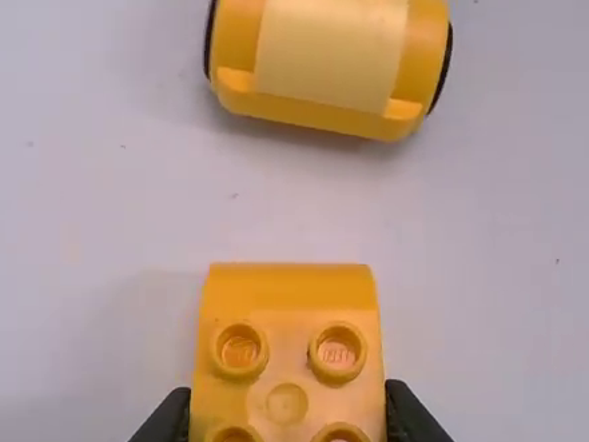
<question>depth of the block at pixel (287,402)
Answer in a sentence.</question>
<answer>Along the camera's viewing axis, the block at pixel (287,402) is 8 cm out.</answer>
<question>Say how far the block at pixel (287,402) is from the spot at pixel (11,282). Answer in a sentence.</question>
<answer>Taking depth into account, the block at pixel (287,402) and the spot at pixel (11,282) are 7 cm apart.</answer>
<question>Work out how far the spot at pixel (476,98) is from the camera's viewpoint. Answer in a sentence.</question>
<answer>Relative to the camera, the spot at pixel (476,98) sits at a depth of 16 cm.</answer>
